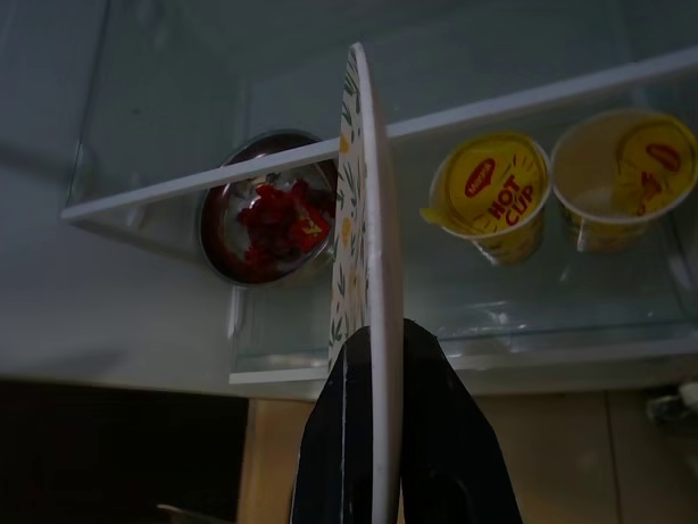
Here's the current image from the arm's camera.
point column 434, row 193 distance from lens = 35.1 cm
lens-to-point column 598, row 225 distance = 30.7 cm
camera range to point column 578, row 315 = 39.4 cm
